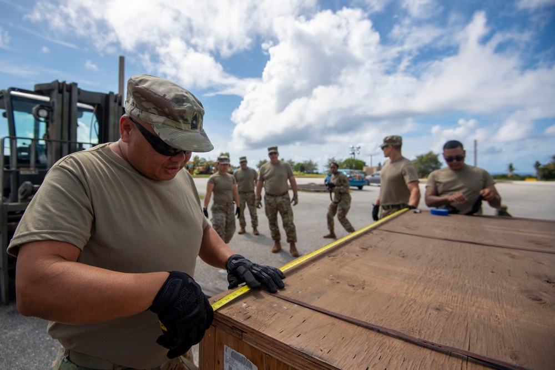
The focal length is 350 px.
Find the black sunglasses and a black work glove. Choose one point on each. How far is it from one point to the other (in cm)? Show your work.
Black sunglasses: at (157, 141), depth: about 80.7 cm
Black work glove: at (181, 313), depth: about 69.5 cm
Offset in the image plane: about 36.3 cm
Depth offset = 80.7 - 69.5 = 11.2 cm
Distance = sqrt(offset in the image plane^2 + depth offset^2) = sqrt(36.3^2 + 11.2^2) = 38.0 cm
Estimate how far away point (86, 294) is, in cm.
63.5
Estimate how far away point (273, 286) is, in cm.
87.2
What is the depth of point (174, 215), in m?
0.895
